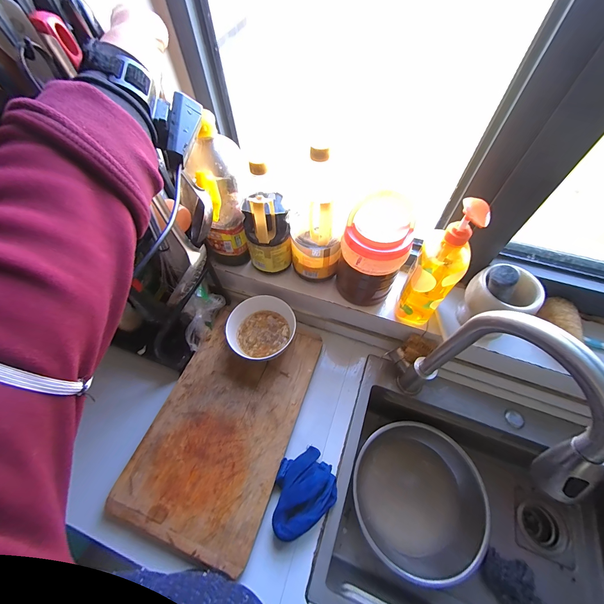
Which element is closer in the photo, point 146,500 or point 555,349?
point 555,349

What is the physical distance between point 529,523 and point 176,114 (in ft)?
3.67

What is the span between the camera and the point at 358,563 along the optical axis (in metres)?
0.62

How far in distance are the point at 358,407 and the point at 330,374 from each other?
0.09 m

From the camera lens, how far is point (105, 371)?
597mm

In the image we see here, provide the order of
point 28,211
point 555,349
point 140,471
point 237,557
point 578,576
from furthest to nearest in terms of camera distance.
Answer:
point 578,576
point 140,471
point 237,557
point 555,349
point 28,211

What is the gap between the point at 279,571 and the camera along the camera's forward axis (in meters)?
0.47

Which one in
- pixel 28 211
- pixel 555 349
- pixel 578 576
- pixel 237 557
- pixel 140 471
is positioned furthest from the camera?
pixel 578 576

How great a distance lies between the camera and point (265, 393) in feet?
1.96

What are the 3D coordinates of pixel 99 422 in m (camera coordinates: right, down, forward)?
(-0.421, 0.250, 0.566)

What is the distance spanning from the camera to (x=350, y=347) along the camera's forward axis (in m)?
0.68

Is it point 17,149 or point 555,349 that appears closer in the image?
point 17,149

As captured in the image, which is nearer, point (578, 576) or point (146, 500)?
point (146, 500)

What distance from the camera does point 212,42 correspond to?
17.16 inches

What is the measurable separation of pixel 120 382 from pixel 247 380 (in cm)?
28.5

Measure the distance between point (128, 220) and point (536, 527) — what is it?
106.7 cm

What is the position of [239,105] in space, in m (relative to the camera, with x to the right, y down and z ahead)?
(-0.134, -0.419, 0.582)

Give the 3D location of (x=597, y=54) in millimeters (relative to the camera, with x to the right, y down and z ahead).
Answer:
(317, -266, 293)

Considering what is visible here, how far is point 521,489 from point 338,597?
0.54 meters

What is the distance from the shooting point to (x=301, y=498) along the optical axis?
18.92 inches

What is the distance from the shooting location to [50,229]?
0.534ft

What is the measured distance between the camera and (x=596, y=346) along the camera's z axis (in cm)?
53.2

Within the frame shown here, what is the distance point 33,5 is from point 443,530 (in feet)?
3.32
